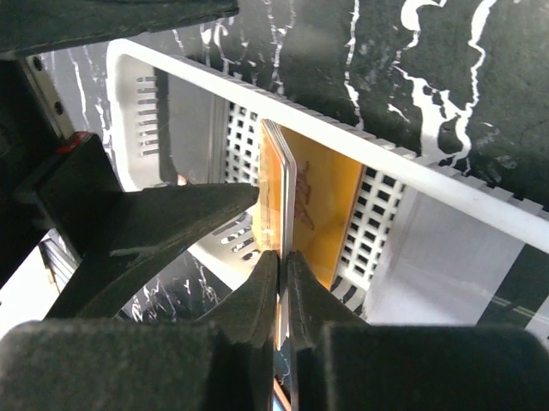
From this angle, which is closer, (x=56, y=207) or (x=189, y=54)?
(x=56, y=207)

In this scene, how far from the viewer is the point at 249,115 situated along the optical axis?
0.694 feet

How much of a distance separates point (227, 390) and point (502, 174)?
0.427ft

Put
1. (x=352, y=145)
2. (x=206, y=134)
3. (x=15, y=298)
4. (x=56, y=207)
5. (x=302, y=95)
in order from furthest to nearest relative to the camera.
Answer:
(x=15, y=298) > (x=206, y=134) > (x=302, y=95) > (x=56, y=207) > (x=352, y=145)

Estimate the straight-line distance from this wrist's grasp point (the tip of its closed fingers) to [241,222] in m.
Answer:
0.095

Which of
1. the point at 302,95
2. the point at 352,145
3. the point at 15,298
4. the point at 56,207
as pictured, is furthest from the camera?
the point at 15,298

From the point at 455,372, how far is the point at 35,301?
908 millimetres

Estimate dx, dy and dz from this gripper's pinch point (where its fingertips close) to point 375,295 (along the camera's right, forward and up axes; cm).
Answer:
(4.3, 2.1, -2.1)

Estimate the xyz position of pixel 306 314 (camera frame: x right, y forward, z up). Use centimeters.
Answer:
(0.7, 8.2, -2.4)

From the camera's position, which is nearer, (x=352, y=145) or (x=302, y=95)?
(x=352, y=145)

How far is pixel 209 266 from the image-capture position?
21.5cm

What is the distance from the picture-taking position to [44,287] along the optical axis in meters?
0.772

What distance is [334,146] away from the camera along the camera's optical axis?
0.424ft

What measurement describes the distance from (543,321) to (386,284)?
58 millimetres

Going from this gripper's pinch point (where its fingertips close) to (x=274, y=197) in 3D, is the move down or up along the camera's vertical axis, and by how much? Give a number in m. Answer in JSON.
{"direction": "up", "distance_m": 0.023}

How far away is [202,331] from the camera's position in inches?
1.31

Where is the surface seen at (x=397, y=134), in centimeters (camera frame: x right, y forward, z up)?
(5.2, 15.6, 3.0)

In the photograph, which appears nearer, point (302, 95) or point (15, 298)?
point (302, 95)

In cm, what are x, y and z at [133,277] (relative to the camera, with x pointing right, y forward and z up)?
(-6.3, 16.9, -3.3)

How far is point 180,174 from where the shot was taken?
258 mm

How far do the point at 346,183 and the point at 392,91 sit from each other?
0.139 ft

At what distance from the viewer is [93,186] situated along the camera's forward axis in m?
0.190

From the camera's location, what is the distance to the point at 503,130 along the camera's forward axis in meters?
0.127

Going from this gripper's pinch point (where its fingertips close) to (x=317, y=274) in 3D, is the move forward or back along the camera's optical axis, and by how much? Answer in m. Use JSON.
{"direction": "forward", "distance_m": 0.039}

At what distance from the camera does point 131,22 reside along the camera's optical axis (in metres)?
0.120

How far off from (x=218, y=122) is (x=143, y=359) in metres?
0.202
